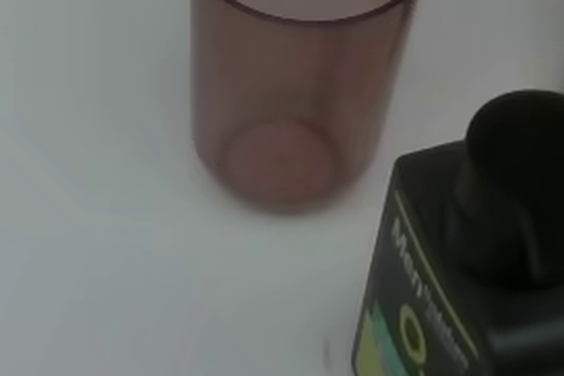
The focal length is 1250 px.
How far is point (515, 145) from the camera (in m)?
0.26
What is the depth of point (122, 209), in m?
0.42
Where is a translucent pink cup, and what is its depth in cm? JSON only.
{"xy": [308, 38], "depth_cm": 33.7}
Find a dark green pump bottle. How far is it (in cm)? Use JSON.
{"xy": [490, 317], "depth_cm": 27.0}
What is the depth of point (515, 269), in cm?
26.5
